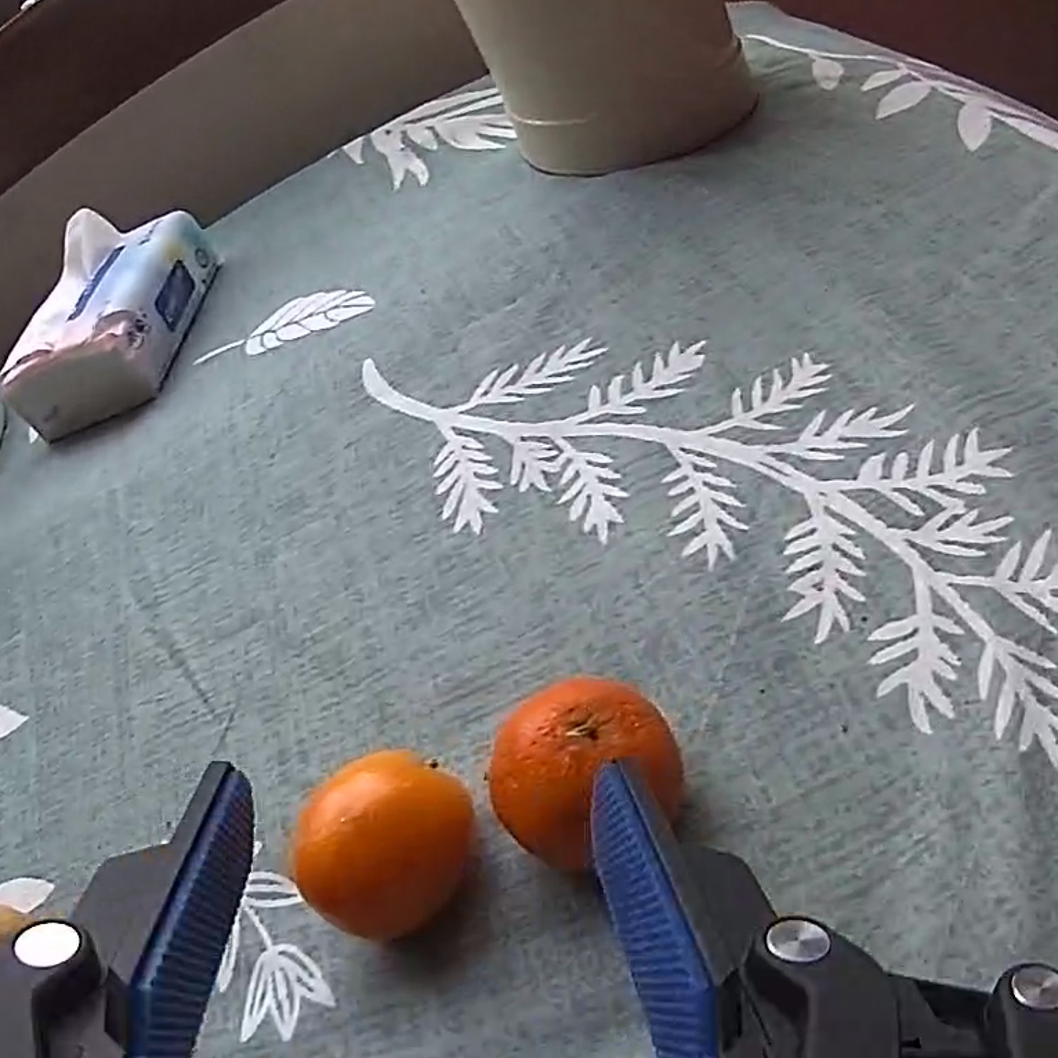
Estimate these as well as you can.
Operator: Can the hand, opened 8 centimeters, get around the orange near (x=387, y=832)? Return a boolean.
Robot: True
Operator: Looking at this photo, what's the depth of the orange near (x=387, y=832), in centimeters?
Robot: I'd say 16.7 centimeters.
